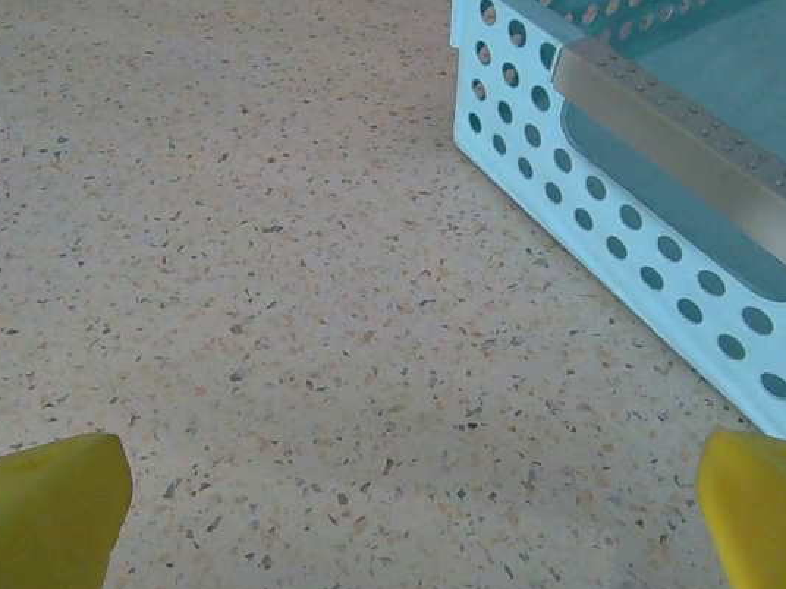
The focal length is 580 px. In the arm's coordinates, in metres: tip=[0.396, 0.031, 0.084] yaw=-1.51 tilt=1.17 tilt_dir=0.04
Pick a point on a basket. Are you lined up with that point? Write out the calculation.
Basket: at (662, 94)
Spot straight below the gripper: (396, 565)
Offset right in the picture ≈ 0.060 m
Offset up in the picture ≈ 0.083 m
Picture right, in the arm's axes = (cos(yaw), sin(yaw)) = (cos(-1.51), sin(-1.51)) = (0.061, -0.998)
Picture up, in the arm's axes = (-sin(yaw), cos(yaw)) = (0.998, 0.061)
Move = offset right · picture right + offset up · picture up = 0.060 · (0.061, -0.998) + 0.083 · (0.998, 0.061) = (0.086, -0.055) m
Target = tip + move = (0.396, 0.031) + (0.086, -0.055) = (0.482, -0.024) m
Length of the move = √(0.086² + (-0.055)²) = 0.102 m
Lined up (within 0.02 m)? 0.102 ≥ 0.02, so no
